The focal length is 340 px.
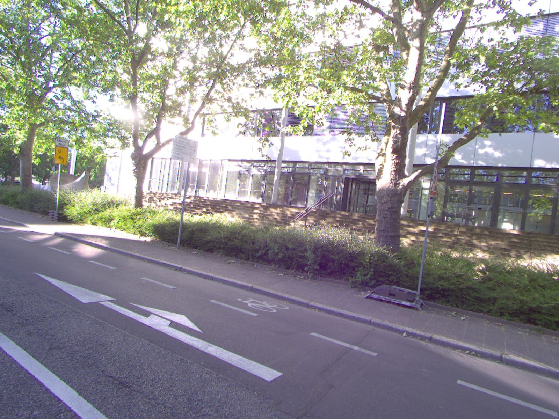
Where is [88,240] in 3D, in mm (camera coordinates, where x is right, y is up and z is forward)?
(-6200, -962, 11236)

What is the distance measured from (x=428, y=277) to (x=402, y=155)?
9.64ft

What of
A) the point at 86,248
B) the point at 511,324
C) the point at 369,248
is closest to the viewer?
the point at 511,324

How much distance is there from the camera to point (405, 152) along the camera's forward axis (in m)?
8.72

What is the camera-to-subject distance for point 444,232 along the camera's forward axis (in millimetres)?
14699

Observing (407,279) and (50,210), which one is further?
(50,210)

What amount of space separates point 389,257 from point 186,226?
7162 millimetres

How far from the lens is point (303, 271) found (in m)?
9.16

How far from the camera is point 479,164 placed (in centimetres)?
1836

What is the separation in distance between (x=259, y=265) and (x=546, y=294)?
21.6 ft

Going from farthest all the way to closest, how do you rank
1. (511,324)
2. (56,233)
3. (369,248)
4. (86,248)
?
1. (56,233)
2. (86,248)
3. (369,248)
4. (511,324)

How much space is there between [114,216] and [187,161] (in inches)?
186

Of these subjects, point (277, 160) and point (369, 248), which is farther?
point (277, 160)

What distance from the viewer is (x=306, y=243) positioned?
30.5ft

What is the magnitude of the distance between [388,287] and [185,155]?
7334 millimetres

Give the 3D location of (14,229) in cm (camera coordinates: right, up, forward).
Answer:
(-918, -68, 1197)

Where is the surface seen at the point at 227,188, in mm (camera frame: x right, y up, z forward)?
(-4194, 1689, 28255)

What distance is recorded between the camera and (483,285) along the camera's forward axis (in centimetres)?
756

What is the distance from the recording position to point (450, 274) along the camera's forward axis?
765cm

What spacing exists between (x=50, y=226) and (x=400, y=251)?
42.5 feet

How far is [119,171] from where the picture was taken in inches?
1138

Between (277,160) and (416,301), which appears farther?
(277,160)

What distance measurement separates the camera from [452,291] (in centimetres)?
723
